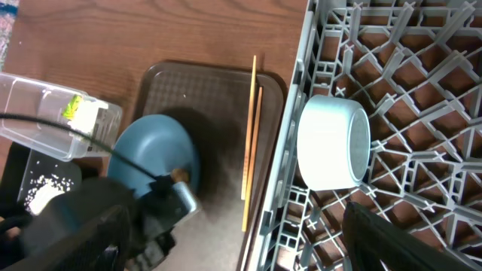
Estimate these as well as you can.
Would you need to add to the blue plate located at (154, 143)'s x-coordinate to reach the centre's x? Return JSON.
Answer: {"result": "yes"}
If the robot grabbed at the view's centre and missed the blue plate located at (154, 143), on which side of the blue plate located at (154, 143) did that attempt land, right or left? Return JSON.
Answer: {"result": "right"}
